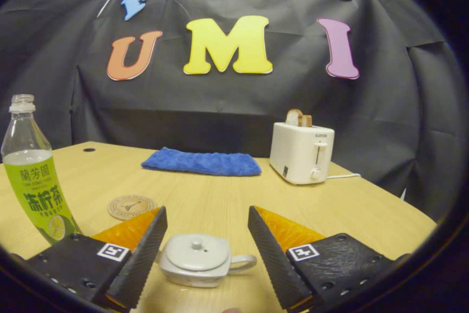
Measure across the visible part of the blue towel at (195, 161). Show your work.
Real size: about 34.5 cm
Opposite edges: (148, 158), (259, 166)
Size in pixels = sqrt((259 - 148)^2 + (166 - 158)^2) = 111 px
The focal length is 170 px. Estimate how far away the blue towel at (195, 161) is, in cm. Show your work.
Depth = focal length * real size / size in pixels = 170 * 34.5 / 111 = 52.8 cm
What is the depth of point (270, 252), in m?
0.08
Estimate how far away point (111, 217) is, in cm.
21.7
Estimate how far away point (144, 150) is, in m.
0.68
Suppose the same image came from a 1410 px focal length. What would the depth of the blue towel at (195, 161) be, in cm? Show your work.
Depth = focal length * real size / size in pixels = 1410 * 34.5 / 111 = 438.2 cm
